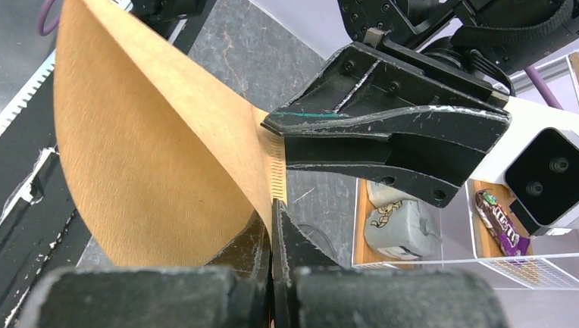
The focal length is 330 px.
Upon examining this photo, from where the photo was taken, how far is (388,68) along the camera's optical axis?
0.583 ft

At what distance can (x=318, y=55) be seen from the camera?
81.8 cm

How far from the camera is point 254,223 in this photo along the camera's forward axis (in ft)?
0.372

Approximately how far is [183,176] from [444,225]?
0.729 m

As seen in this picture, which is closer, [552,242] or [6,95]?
[6,95]

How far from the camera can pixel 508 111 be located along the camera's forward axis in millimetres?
184

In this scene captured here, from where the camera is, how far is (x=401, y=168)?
0.198 m

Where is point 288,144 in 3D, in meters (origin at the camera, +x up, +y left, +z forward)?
(0.011, 0.001, 0.178)

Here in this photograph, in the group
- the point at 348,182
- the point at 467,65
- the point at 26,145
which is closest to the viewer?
the point at 467,65

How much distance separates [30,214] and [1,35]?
0.243 meters

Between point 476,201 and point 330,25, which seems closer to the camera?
point 476,201

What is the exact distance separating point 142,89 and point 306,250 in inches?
3.83

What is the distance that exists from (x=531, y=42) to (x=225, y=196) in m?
0.216

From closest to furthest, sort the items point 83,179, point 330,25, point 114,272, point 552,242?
point 114,272
point 83,179
point 552,242
point 330,25

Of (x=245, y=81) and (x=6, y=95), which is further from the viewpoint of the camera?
(x=245, y=81)

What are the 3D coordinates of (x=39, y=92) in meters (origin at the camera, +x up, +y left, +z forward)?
(0.096, 0.334, 0.420)

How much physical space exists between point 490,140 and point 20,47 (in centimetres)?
55.0

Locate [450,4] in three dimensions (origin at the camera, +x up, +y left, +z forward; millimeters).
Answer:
(112, -113, 235)

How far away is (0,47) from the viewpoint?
410mm

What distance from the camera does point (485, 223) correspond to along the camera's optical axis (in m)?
0.512

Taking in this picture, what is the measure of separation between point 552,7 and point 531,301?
2.013 ft

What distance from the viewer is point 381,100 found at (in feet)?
0.597

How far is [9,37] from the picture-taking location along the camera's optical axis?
420mm
